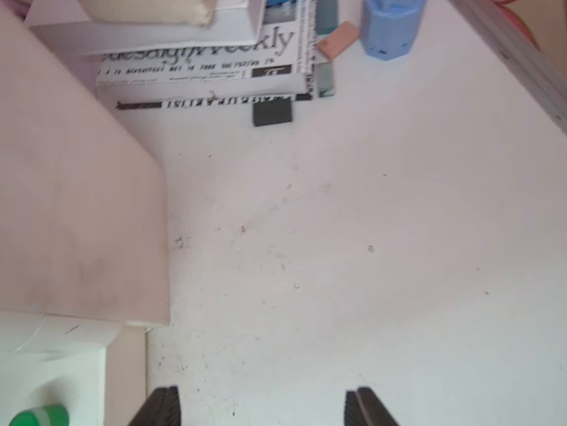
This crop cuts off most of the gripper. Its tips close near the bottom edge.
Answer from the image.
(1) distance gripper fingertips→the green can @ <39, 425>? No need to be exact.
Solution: I'd put it at 12 inches.
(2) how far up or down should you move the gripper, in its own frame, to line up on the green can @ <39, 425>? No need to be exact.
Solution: Go 8 inches down.
